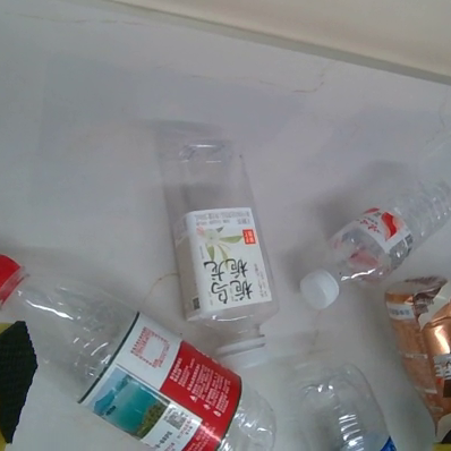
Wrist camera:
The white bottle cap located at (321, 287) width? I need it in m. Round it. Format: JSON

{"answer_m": 0.03}

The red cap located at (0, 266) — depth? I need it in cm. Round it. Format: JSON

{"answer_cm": 29}

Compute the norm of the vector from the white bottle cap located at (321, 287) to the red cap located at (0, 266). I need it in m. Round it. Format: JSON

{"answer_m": 0.25}

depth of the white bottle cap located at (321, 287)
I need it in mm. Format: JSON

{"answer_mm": 388}

